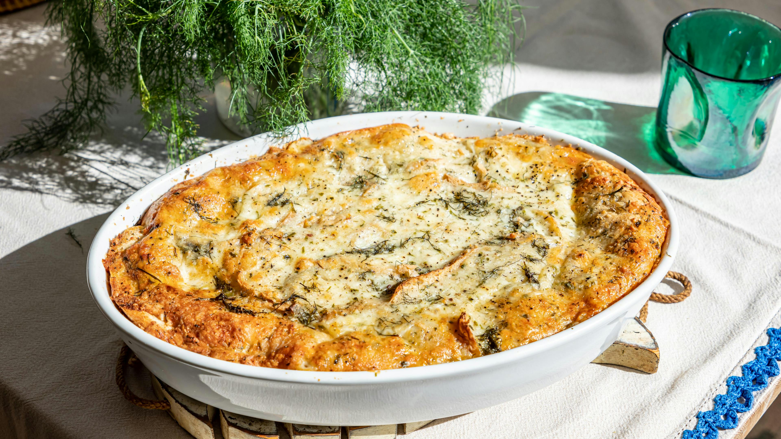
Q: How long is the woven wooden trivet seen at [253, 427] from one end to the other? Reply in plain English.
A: Looks like 30.9 cm.
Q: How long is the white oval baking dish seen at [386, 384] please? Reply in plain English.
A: It comes to about 29.2 cm.
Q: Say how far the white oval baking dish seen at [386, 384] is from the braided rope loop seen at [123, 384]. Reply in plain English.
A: About 17.6 cm apart.
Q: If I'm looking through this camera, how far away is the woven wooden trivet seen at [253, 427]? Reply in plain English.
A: Depth: 51.7 cm.
